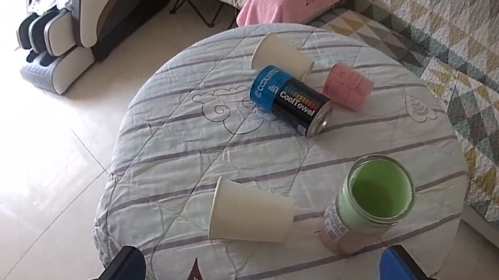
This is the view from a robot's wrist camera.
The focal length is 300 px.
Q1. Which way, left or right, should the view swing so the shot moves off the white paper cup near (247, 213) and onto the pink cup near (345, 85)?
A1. right

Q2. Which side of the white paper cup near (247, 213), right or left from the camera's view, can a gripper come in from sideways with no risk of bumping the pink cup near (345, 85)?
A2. left

